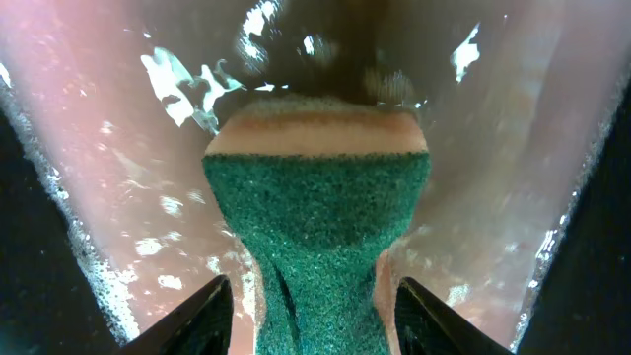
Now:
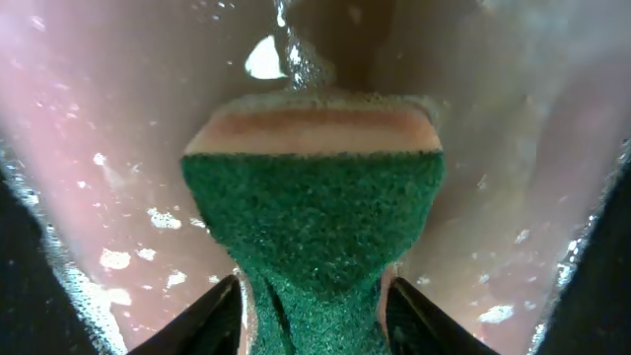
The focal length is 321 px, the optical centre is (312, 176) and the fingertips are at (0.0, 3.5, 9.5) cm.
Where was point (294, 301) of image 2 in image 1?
[299, 285]
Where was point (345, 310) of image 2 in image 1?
[345, 293]
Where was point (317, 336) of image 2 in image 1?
[320, 318]
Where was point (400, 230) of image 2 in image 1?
[392, 220]
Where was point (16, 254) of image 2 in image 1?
[45, 245]
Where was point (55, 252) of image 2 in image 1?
[79, 244]
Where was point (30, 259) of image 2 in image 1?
[57, 249]
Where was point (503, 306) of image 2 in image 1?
[489, 294]
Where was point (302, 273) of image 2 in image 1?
[307, 259]
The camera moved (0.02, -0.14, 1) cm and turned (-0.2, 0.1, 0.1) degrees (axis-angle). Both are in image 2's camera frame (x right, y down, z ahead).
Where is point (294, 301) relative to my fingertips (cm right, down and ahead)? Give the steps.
In image 1: (299, 285)
Lens distortion: small
Corrected for the turn = (299, 285) rotated by (0.2, -0.1, -0.1) degrees = (299, 284)
Disparity in y = 284 − 301 = -17 px
Pixels from centre = 284 − 176 = 108 px
Depth = (focal length × move down − pixels from centre × move ahead) ÷ disparity = (321 × (-0.14) − 108 × 1) ÷ (-17) = (-44.94 − 108) ÷ (-17) = -152.94 ÷ (-17) = 9.0 cm
Right of the camera = (x − centre x) × depth ÷ focal length = (294 − 312) × 9.0 ÷ 321 = -0.5 cm
Down from the camera = (y − centre y) × depth ÷ focal length = (301 − 176) × 9.0 ÷ 321 = 3.5 cm
From the fingertips = (right, down, depth) − fingertips = (-0.5, 3.5, 9.0) − (0.0, 3.5, 9.5) = (-0.5, 0.0, -0.5) cm
Between the fingers? yes
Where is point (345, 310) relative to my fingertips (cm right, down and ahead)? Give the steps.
In image 1: (345, 293)
Lens distortion: small
Corrected for the turn = (345, 293) rotated by (0.2, -0.1, -0.1) degrees = (345, 292)
Disparity in y = 292 − 310 = -18 px
Pixels from centre = 292 − 176 = 116 px
Depth = (focal length × move down − pixels from centre × move ahead) ÷ disparity = (321 × (-0.14) − 116 × 1) ÷ (-18) = (-44.94 − 116) ÷ (-18) = -160.94 ÷ (-18) = 8.9 cm
Right of the camera = (x − centre x) × depth ÷ focal length = (345 − 312) × 8.9 ÷ 321 = 0.9 cm
Down from the camera = (y − centre y) × depth ÷ focal length = (310 − 176) × 8.9 ÷ 321 = 3.7 cm
From the fingertips = (right, down, depth) − fingertips = (0.9, 3.7, 8.9) − (0.0, 3.5, 9.5) = (0.9, 0.2, -0.6) cm
Between the fingers? yes
